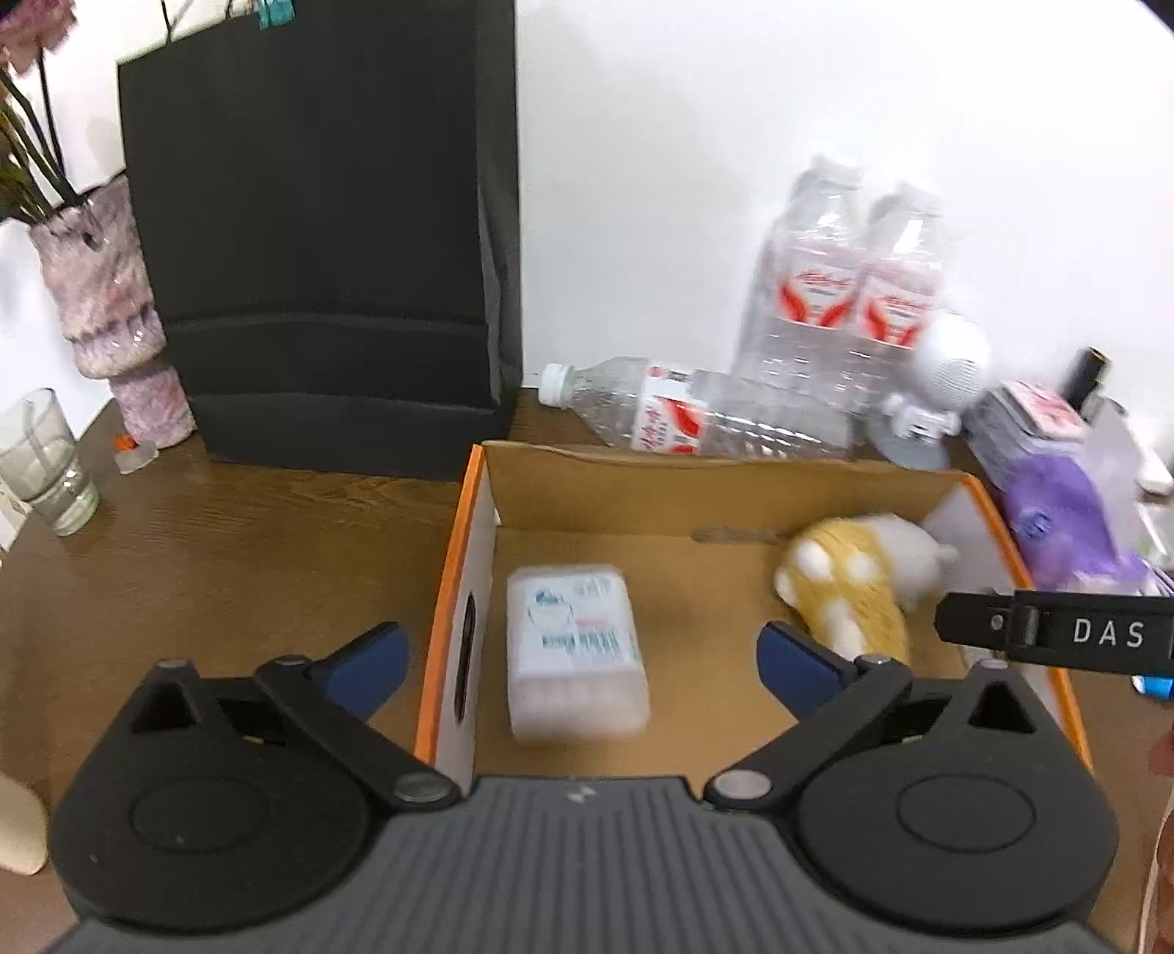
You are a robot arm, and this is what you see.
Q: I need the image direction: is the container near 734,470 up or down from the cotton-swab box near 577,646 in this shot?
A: Up
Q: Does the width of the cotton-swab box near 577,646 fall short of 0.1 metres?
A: Yes
